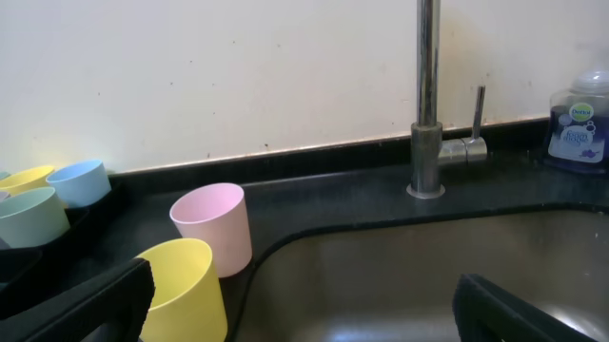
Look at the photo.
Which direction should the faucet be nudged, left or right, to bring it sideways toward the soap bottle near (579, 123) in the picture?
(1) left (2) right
(2)
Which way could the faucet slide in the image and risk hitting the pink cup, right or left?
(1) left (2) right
(1)
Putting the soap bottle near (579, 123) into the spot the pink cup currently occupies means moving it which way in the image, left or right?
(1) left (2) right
(1)
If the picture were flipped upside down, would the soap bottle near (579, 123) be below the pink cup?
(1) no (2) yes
(2)
